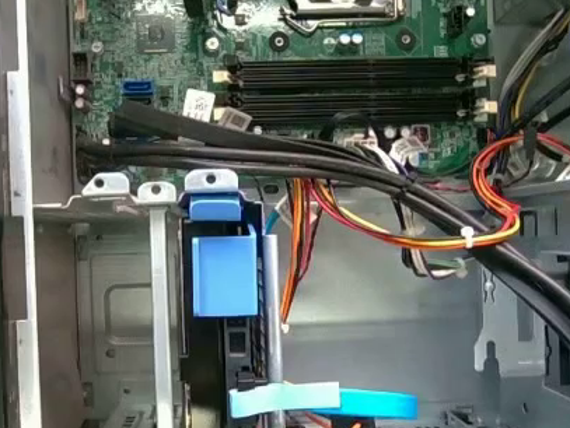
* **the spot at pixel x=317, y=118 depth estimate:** 33 cm.
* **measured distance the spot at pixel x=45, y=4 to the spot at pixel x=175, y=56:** 8 cm.
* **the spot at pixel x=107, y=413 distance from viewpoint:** 32 cm.
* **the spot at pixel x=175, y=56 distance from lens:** 32 cm.
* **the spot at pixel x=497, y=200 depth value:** 30 cm.
